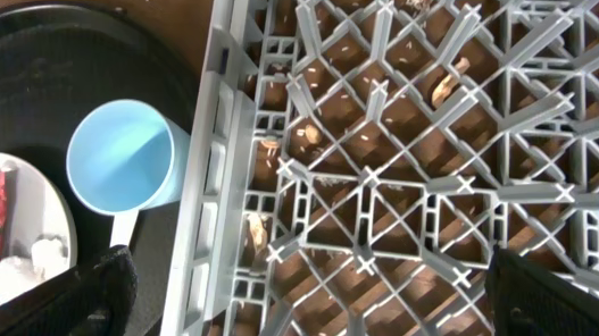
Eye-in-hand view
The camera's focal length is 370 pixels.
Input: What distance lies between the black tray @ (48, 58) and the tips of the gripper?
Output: The gap is 38.4 cm.
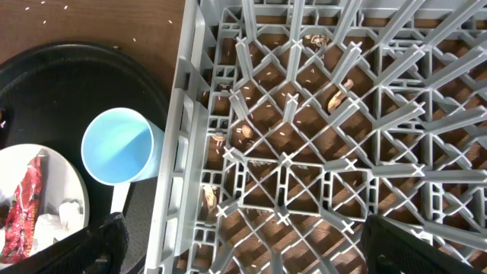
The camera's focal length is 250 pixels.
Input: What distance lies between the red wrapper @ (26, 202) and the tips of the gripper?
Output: The gap is 35.9 cm.
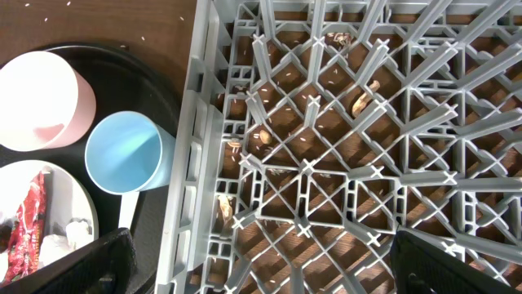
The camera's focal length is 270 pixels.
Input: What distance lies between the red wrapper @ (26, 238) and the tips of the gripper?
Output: The gap is 36.1 cm.
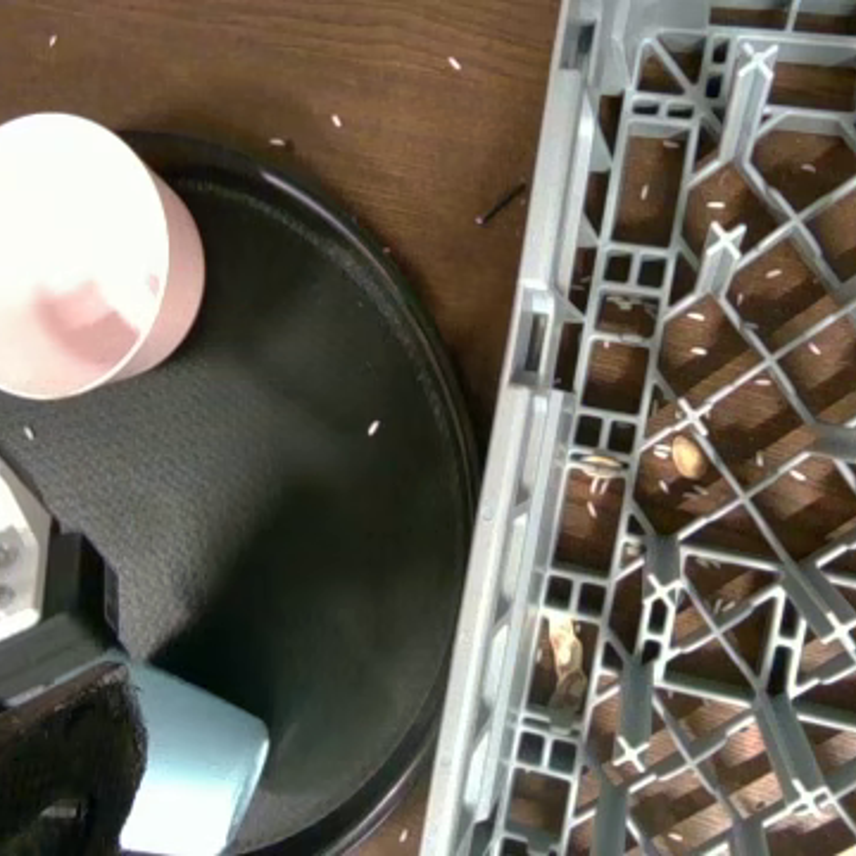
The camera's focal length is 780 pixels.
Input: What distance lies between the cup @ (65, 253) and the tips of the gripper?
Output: The gap is 35.9 cm.
